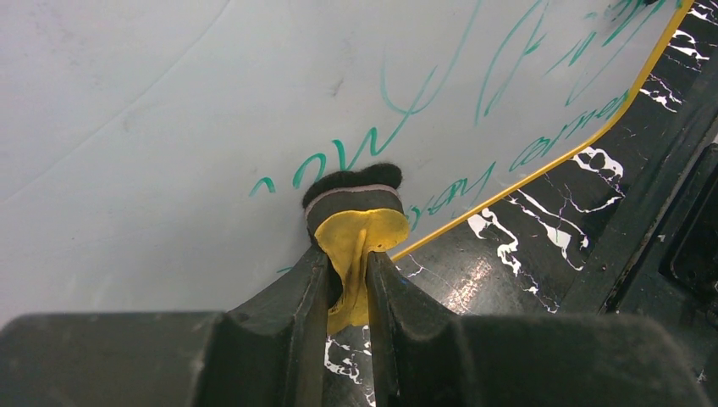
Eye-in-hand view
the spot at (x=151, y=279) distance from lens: 12.1 centimeters
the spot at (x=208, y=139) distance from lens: 9.4 centimeters
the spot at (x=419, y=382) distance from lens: 4.7 centimeters
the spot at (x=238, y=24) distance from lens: 7.7 centimeters
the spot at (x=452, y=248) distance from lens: 26.3 centimeters
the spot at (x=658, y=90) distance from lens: 31.8 centimeters
